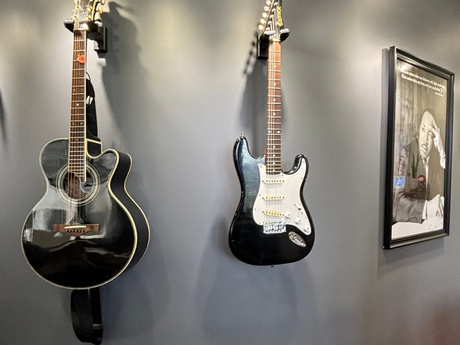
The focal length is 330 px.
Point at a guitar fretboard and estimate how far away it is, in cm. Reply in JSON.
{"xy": [78, 107], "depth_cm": 107.8}
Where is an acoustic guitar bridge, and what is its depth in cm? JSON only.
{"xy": [76, 229], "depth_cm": 105.1}
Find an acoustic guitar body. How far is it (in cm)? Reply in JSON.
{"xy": [83, 222], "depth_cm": 105.9}
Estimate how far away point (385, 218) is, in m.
1.542
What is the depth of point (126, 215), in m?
1.061
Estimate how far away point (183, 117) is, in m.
1.261
